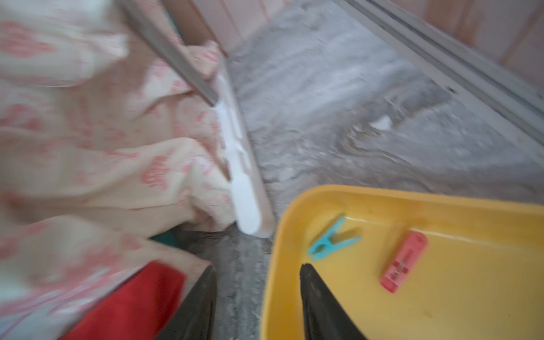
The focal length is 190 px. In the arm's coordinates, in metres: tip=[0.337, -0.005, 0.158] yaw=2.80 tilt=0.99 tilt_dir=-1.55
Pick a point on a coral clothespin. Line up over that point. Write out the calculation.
Coral clothespin: at (403, 262)
Going straight down, the gripper lands at: (323, 268)
Gap right in the image ≈ 0.076 m
Gap up in the image ≈ 0.006 m
Image right, in the arm's axes = (cos(yaw), sin(yaw)) = (cos(2.80), sin(2.80)) = (-0.942, 0.335)
Image up, in the arm's axes = (-sin(yaw), cos(yaw)) = (-0.335, -0.942)
Move = gap right × image right + gap up × image up = 0.076 × (-0.942, 0.335) + 0.006 × (-0.335, -0.942) = (-0.074, 0.020) m
Goal = tip + move = (0.337, -0.005) + (-0.074, 0.020) = (0.263, 0.015) m
Length of the move = √((-0.074)² + 0.020²) = 0.077 m
Lined up already (within 0.02 m)? 0.077 ≥ 0.02, so no
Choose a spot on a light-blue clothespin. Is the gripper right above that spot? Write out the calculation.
Light-blue clothespin: at (327, 242)
Going straight down, the gripper lands at: (323, 268)
Gap right in the image ≈ 0.009 m
Gap up in the image ≈ 0.025 m
Image right, in the arm's axes = (cos(yaw), sin(yaw)) = (cos(2.80), sin(2.80)) = (-0.942, 0.335)
Image up, in the arm's axes = (-sin(yaw), cos(yaw)) = (-0.335, -0.942)
Move = gap right × image right + gap up × image up = 0.009 × (-0.942, 0.335) + 0.025 × (-0.335, -0.942) = (-0.017, -0.021) m
Goal = tip + move = (0.337, -0.005) + (-0.017, -0.021) = (0.320, -0.026) m
Length of the move = √((-0.017)² + (-0.021)²) = 0.027 m
Lined up (within 0.02 m)? 0.027 ≥ 0.02, so no
